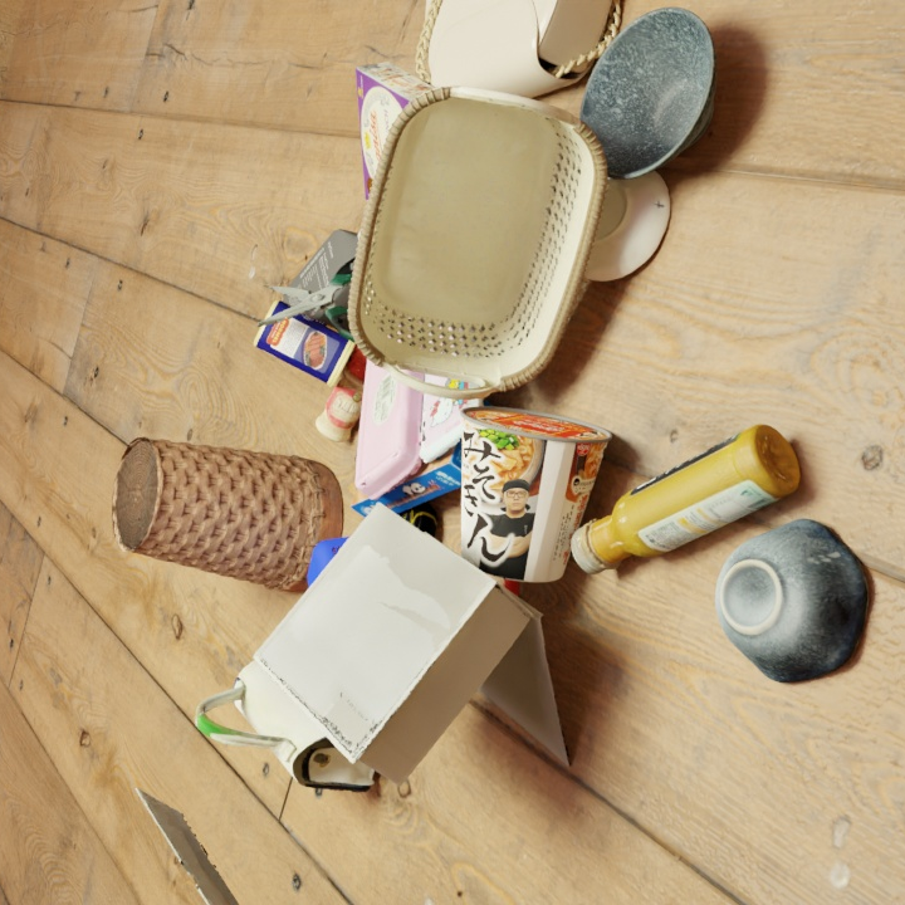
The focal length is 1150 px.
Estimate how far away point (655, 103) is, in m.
0.89
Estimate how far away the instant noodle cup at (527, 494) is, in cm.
94.2
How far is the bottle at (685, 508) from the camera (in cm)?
84.9
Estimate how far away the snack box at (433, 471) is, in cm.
108.9
